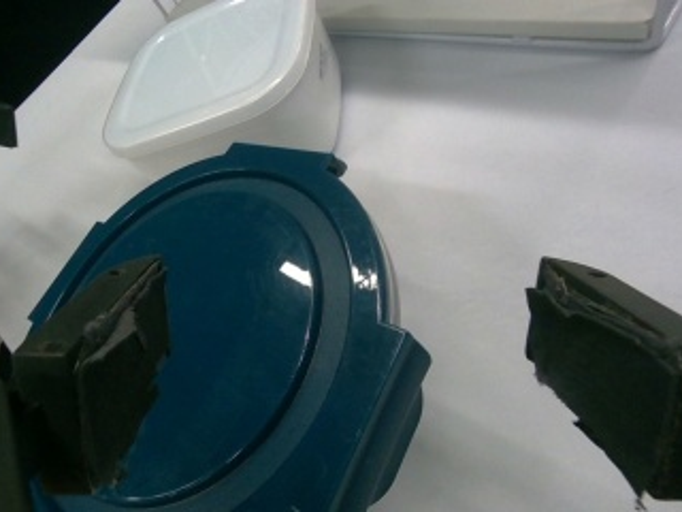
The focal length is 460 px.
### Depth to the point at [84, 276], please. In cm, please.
Maybe 17.9 centimeters.

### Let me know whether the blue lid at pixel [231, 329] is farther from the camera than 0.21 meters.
No

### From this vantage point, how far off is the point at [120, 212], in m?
The depth is 0.188 meters.

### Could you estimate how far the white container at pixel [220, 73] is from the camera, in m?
About 0.230 meters from the camera.

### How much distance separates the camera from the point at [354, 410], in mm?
Depth: 112 millimeters.

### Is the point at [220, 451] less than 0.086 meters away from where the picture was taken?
No

